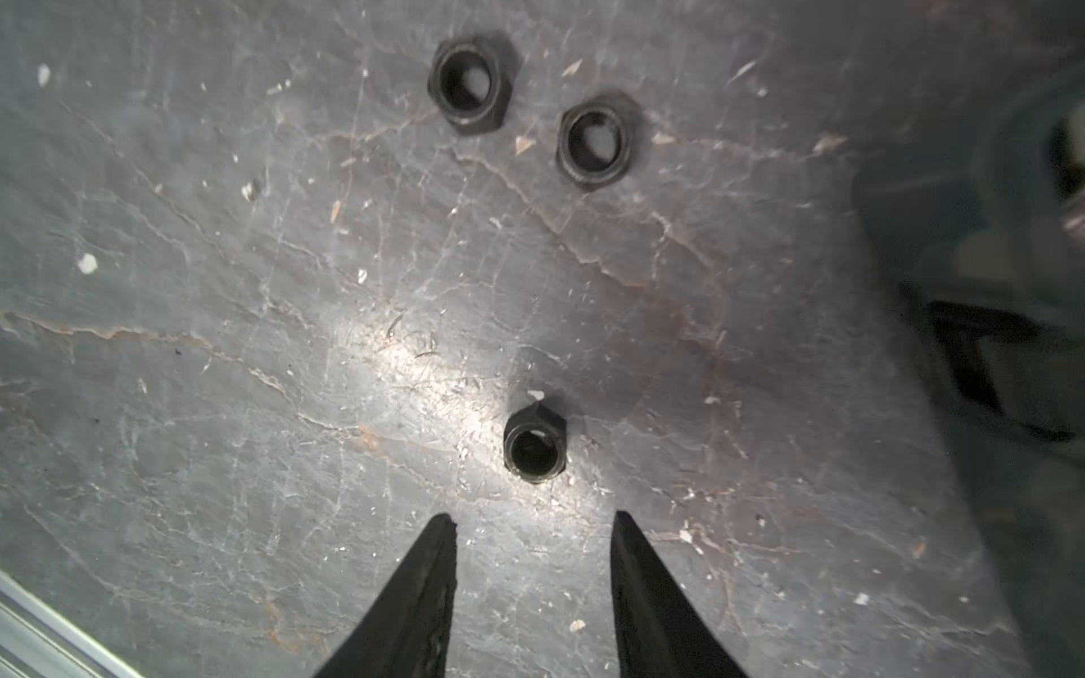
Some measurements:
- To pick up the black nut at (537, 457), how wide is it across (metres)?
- approx. 0.020m
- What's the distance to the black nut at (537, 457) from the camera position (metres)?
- approx. 0.126m
